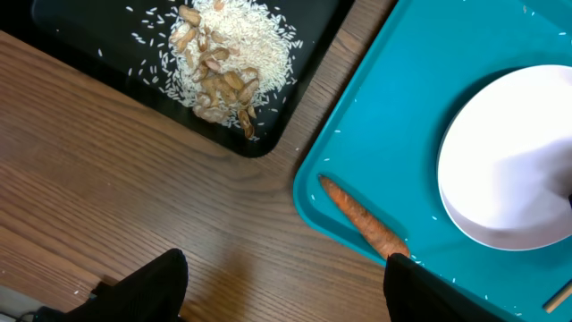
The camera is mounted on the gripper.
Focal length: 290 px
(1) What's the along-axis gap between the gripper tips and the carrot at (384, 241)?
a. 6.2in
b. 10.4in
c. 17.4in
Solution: a. 6.2in
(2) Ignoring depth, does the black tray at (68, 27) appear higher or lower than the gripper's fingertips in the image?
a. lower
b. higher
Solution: b. higher
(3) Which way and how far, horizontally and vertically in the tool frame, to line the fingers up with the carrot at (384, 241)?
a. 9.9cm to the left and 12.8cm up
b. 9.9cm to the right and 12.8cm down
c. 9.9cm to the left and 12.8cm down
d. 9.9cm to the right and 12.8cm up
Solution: b. 9.9cm to the right and 12.8cm down
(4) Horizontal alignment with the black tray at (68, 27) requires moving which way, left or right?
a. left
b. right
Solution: a. left
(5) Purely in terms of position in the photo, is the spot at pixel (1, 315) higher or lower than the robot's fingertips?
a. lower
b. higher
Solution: a. lower
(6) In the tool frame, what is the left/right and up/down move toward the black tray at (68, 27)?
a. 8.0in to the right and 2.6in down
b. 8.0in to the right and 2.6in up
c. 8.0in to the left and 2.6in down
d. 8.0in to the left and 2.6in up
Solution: d. 8.0in to the left and 2.6in up
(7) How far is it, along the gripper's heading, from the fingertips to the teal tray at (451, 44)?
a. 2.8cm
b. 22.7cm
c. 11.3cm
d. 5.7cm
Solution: b. 22.7cm
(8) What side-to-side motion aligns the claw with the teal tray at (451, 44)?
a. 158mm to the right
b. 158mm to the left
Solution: a. 158mm to the right
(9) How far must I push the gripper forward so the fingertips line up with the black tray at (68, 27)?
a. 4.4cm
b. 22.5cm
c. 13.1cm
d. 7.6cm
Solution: b. 22.5cm
